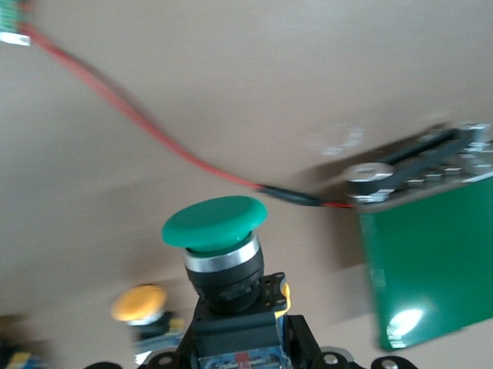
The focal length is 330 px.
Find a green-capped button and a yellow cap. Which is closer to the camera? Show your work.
Green-capped button: at (213, 224), depth ≈ 12.0 cm
Yellow cap: at (139, 307), depth ≈ 28.1 cm
Comparison: 12.0 < 28.1
Answer: green-capped button
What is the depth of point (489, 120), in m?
0.295
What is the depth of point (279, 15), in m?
0.232
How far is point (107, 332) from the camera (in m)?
0.319
